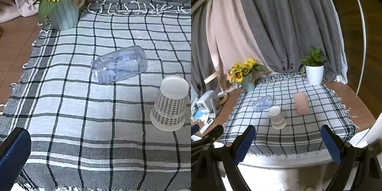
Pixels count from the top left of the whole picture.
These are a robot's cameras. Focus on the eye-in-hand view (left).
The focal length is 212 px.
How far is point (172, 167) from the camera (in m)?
0.328
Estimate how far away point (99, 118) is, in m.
0.411
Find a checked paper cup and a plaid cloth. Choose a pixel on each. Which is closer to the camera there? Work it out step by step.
Checked paper cup: pixel (170, 106), depth: about 35.2 cm
Plaid cloth: pixel (85, 124), depth: about 39.8 cm
Comparison: 35.2 < 39.8
Closer: checked paper cup
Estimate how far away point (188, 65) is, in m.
0.535
